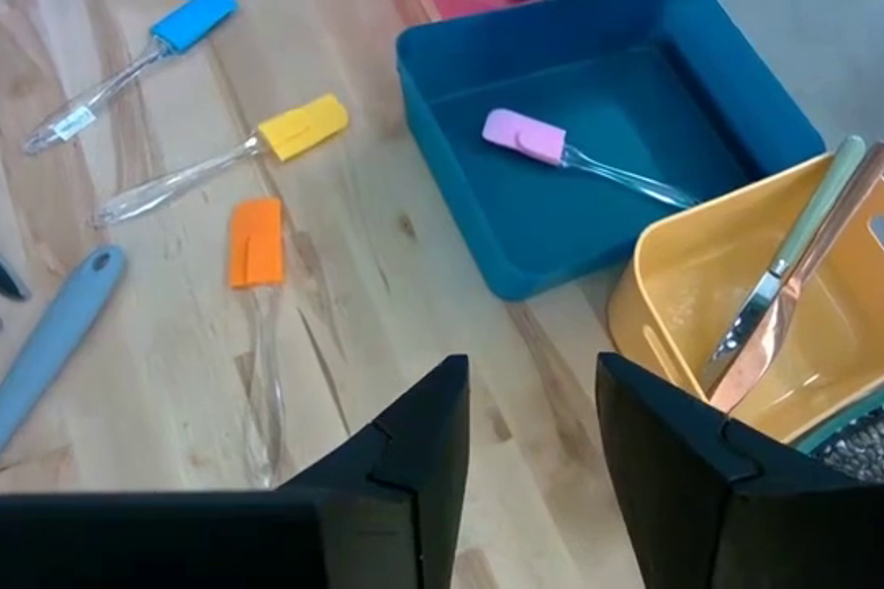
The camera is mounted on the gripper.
Prompt: The pale green handle located at [852, 148] left of the gripper? (yes/no)
Response: no

Prompt: For the knife located at [0, 278], what's the left/right correction for the gripper (cm)? Use a full sentence.
Response: Lining my fingers up with the knife located at [0, 278] takes a sideways move of 29.0 centimeters left.

Prompt: Is it an upward or downward move in the gripper's image to point at the pale green handle located at [852, 148]? Use a full sentence.
Response: Per the wrist feed, pointing the jaws at the pale green handle located at [852, 148] needs a move up.

Prompt: How far is the knife located at [0, 278] beyond where the jaws currently end, along the gripper axis (cm)? Use a full sentence.
Response: To be level with the knife located at [0, 278], the gripper must still advance 18.6 centimeters.

Prompt: Checking alignment with the utensil located at [74, 310]: does the arm go left or right? Use a full sentence.
Response: Aligning the TCP with the utensil located at [74, 310] requires a shift to the left.

